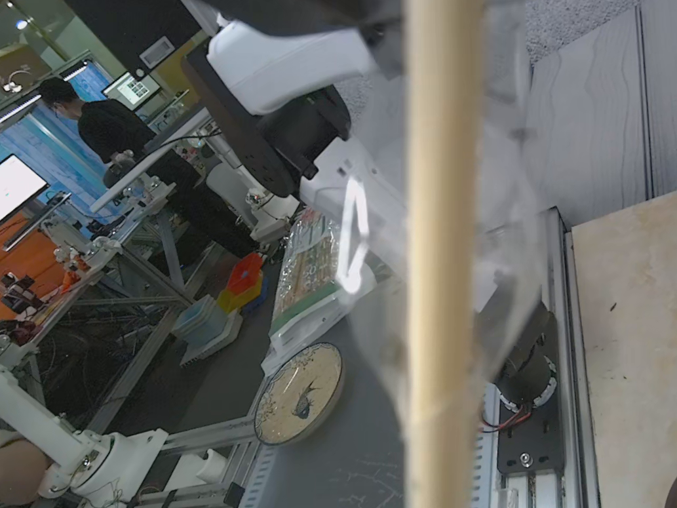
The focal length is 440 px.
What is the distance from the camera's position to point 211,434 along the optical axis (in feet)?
2.647

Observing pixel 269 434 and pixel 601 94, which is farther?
pixel 269 434

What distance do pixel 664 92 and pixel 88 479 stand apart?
1010mm

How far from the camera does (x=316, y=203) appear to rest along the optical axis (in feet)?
1.351

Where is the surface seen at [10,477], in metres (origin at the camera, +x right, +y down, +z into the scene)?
(-0.505, 0.335, 0.795)

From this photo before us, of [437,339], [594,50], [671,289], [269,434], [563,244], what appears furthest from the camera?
[269,434]

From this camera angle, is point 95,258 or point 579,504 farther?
point 95,258

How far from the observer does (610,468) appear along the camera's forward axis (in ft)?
1.153

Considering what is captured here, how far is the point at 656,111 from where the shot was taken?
1.676ft

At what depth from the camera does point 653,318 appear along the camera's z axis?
0.418 metres

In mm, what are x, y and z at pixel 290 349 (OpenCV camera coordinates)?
(-79, 163, 816)

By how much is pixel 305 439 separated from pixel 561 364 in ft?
1.272

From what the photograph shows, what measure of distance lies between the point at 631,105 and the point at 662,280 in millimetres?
219

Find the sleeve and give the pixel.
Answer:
(499, 240)

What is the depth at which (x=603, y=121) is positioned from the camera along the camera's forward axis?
1.779 ft

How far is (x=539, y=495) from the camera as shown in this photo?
0.377 m

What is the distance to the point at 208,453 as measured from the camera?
766 millimetres

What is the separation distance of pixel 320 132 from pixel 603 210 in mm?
473
